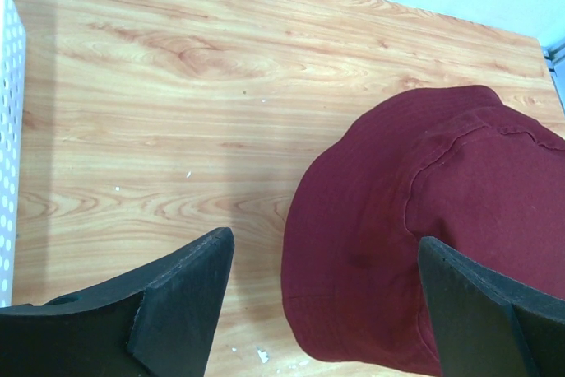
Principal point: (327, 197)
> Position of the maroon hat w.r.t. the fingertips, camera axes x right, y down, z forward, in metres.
(0.066, -0.035, 0.046)
